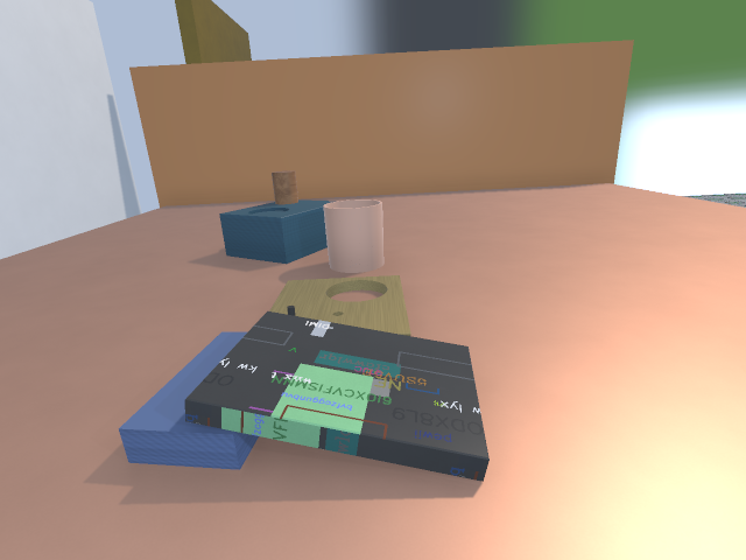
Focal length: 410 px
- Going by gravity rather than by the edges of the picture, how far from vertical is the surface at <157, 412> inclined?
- About 90°
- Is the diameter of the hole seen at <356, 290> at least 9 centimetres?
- No
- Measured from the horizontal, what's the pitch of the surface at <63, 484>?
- About 0°
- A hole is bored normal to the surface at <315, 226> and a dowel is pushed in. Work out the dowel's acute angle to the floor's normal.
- About 90°
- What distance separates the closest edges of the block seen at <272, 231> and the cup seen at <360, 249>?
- About 4 centimetres
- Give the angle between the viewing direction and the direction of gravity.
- About 71°
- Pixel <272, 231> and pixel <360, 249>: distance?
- About 11 centimetres
